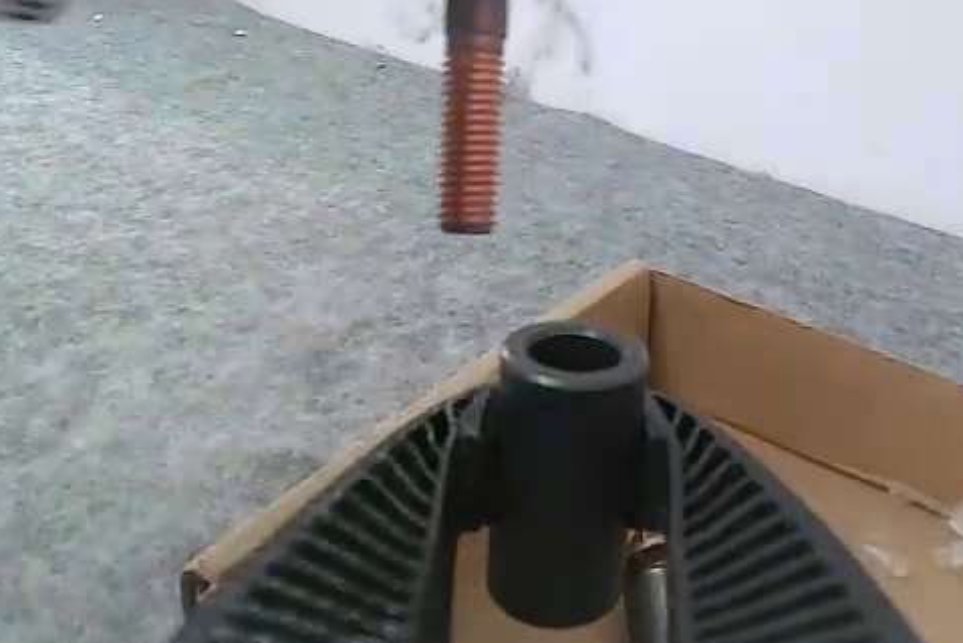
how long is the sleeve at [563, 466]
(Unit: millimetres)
40 mm, roughly.
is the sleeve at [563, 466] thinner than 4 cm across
yes
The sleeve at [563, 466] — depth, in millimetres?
Somewhere near 112 mm.
